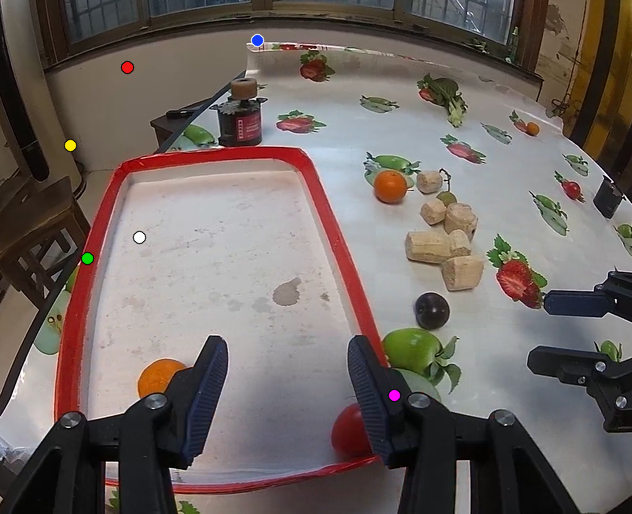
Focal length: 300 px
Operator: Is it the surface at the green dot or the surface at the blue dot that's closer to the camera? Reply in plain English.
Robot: Of the surface at the green dot and the surface at the blue dot, the one in front from the camera's view is the surface at the green dot.
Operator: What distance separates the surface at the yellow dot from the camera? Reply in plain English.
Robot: The distance from the camera to the surface at the yellow dot comes out to 1474 mm.
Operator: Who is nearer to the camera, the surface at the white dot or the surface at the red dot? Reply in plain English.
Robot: Weighing the surface at the white dot against the surface at the red dot for camera distance, the nearer is the surface at the white dot.
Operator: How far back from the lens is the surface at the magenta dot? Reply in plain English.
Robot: The distance between the lens and the surface at the magenta dot is 81 mm.
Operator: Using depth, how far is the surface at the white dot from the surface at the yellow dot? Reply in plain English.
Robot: Going straight from the surface at the white dot to the surface at the yellow dot covers 2100 mm.
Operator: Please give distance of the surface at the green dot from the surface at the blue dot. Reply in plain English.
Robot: Measured in 3D, the distance from the surface at the green dot to the surface at the blue dot is 1358 mm.
